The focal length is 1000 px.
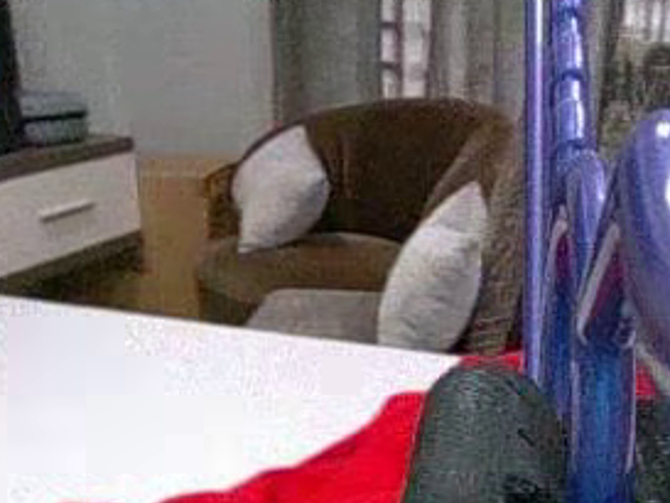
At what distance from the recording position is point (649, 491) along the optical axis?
0.07 meters

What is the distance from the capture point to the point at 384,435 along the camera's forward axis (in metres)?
0.50

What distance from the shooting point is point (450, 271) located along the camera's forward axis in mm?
1390

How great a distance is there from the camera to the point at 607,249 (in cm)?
6.9

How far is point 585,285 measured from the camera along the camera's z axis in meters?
0.07

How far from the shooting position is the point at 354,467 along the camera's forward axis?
1.519ft
